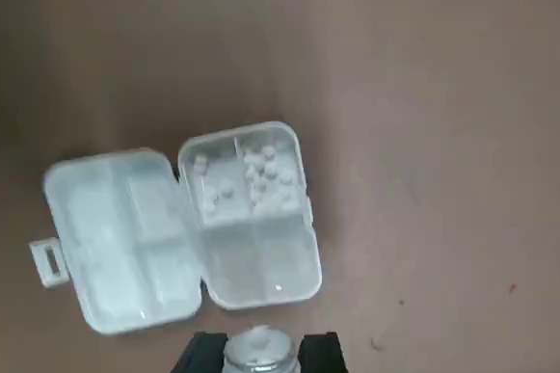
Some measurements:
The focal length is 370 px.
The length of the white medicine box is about 16.4 cm.
